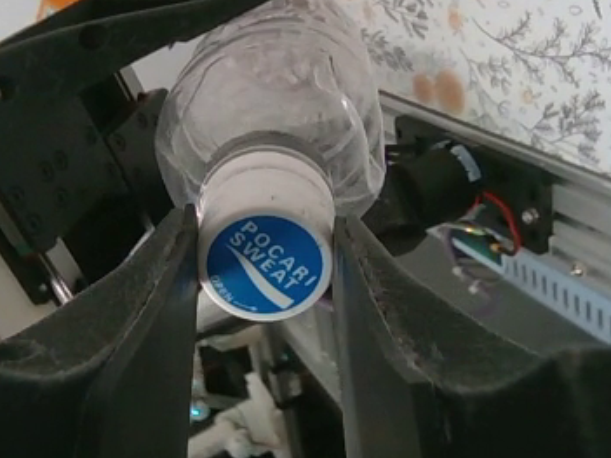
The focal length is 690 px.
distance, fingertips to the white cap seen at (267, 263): 0.015 meters
